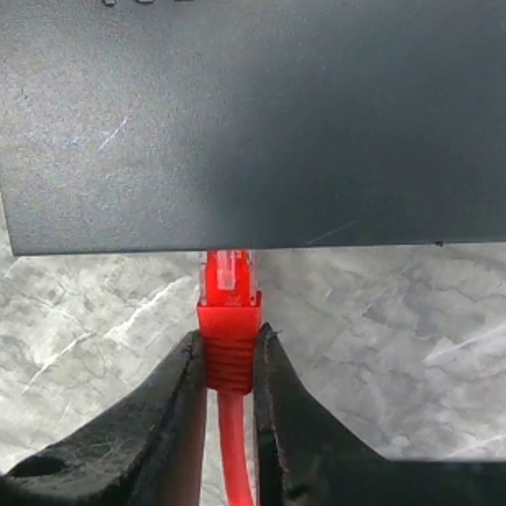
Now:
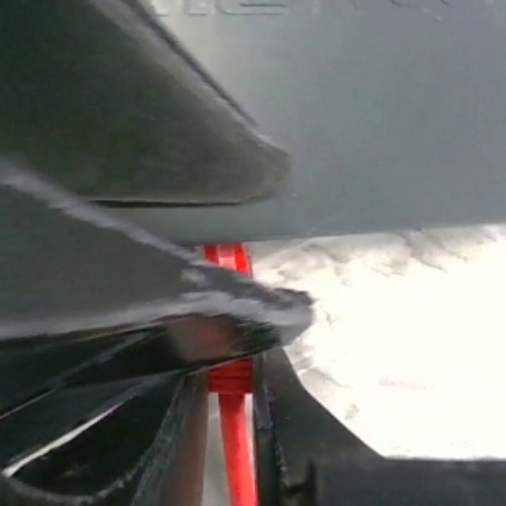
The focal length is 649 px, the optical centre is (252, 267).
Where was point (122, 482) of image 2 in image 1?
on the gripper
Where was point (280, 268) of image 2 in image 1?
out of view
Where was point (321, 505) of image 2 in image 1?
on the gripper
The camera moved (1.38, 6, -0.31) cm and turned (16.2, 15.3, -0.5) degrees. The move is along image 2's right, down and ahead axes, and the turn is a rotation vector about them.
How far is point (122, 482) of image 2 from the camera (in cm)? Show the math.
Same point in image 1: it moves with the camera, so can't triangulate
Estimated depth ≈ 6.7 cm
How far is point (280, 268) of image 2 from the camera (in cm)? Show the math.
Same point in image 1: out of view, so can't triangulate
Estimated depth ≈ 15.7 cm
